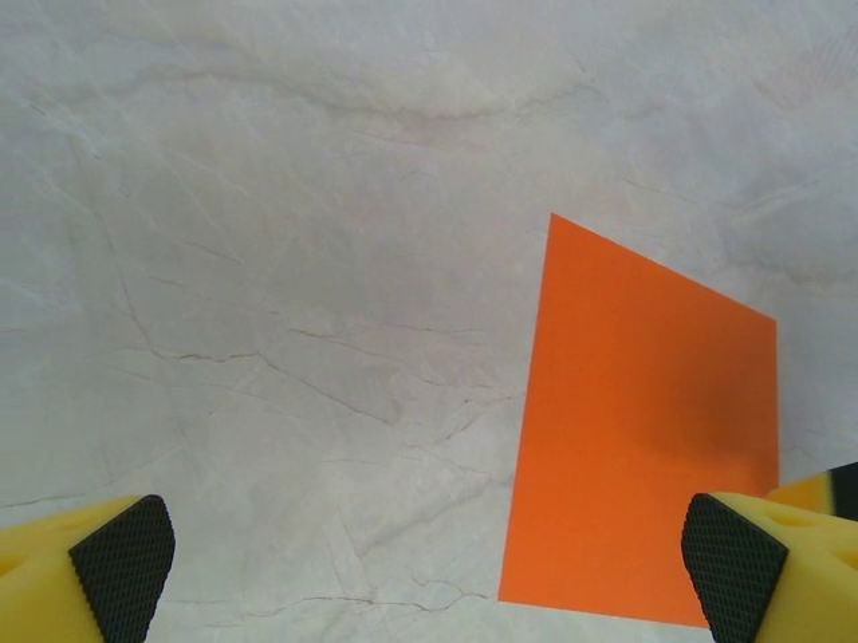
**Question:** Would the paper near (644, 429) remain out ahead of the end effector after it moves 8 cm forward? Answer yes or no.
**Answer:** yes

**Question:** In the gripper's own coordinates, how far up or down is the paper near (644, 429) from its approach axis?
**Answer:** down by 10.0 cm

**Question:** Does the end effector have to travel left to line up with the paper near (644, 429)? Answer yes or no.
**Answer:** no

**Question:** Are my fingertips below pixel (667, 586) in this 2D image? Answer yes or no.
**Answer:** no

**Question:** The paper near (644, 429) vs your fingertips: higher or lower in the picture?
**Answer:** higher

